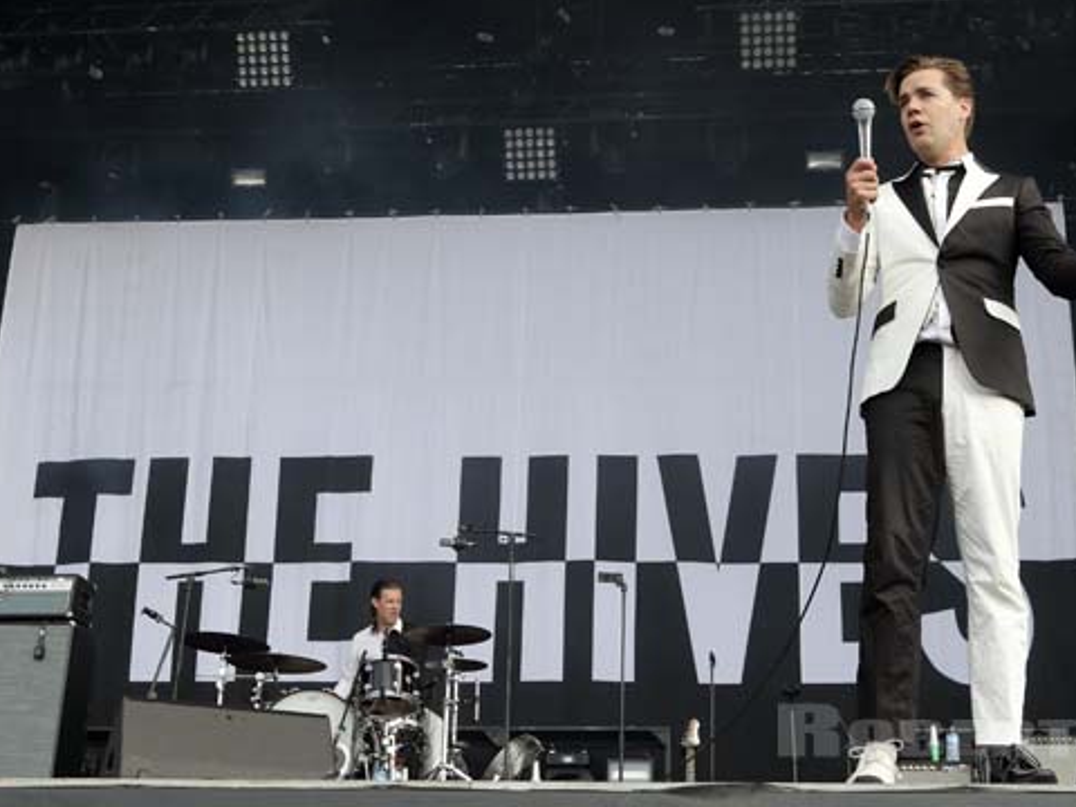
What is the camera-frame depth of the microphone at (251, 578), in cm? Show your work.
Edge pixels: (232, 577), (272, 577)
Real size across the view ~ 17.3 cm
Apparent size = 272 - 232 = 40 px
Focal length ~ 1680 px
Depth = focal length * real size / apparent size = 1680 * 17.3 / 40 = 726.6 cm
